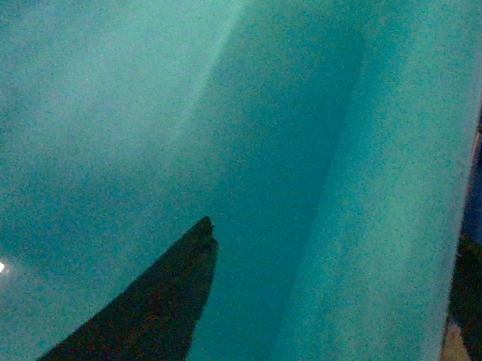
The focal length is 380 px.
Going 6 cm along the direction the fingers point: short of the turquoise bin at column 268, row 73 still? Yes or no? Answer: yes
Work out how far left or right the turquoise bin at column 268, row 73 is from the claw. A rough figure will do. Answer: 0.02 m left or so.
